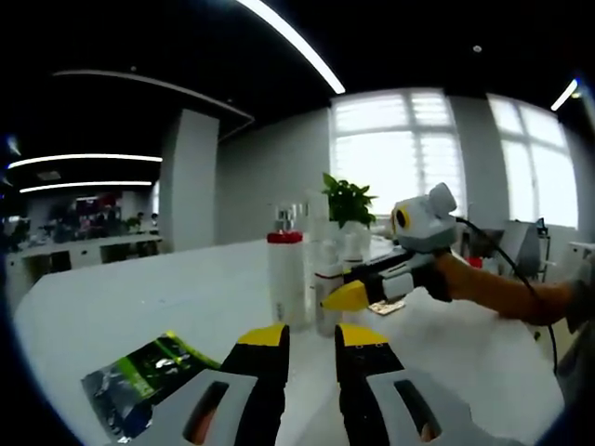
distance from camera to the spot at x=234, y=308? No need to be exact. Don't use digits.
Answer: thirty centimetres
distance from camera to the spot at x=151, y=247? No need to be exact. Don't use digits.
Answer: two hundred fifteen centimetres
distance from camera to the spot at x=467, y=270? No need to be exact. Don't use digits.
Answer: eighteen centimetres
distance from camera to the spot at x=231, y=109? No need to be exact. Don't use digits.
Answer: two hundred forty-one centimetres
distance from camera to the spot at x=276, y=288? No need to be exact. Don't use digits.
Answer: twenty-three centimetres
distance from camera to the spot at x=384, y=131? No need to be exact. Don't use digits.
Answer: two hundred twelve centimetres
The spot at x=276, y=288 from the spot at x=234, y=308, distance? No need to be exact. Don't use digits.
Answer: twelve centimetres
